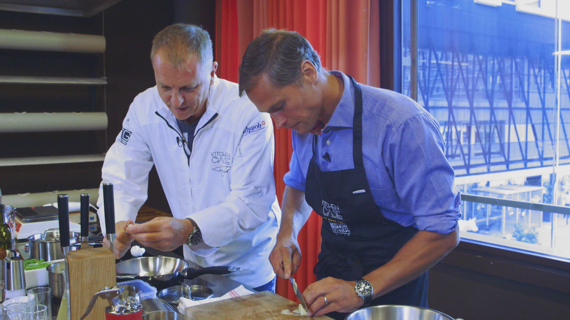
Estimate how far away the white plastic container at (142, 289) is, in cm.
140.9
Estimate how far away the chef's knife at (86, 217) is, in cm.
117.2
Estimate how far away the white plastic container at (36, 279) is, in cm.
160.5
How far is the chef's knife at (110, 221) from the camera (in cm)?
109.4
